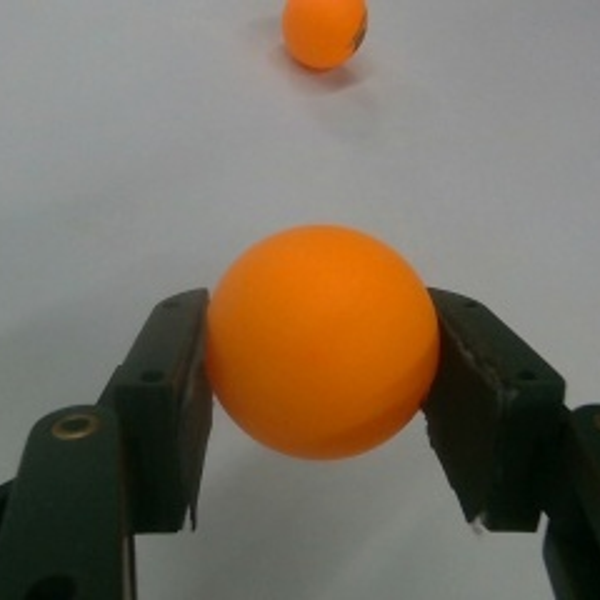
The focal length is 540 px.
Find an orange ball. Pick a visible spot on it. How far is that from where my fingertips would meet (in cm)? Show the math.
Where the fingertips would meet: pixel (308, 336), depth: about 11.4 cm
Orange ball: pixel (323, 321), depth: about 7.0 cm
Ahead = object depth - fingertip depth = 7.0 - 11.4 = -4.4 cm
Right of the fingertips: about -0.2 cm
Down from the fingertips: about -0.5 cm
Total distance = sqrt(ahead^2 + right^2 + down^2) = sqrt((-4.4)^2 + (-0.2)^2 + (-0.5)^2) = 4.4 cm
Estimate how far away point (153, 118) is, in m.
0.225
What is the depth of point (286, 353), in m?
0.073
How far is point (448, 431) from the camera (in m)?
0.083
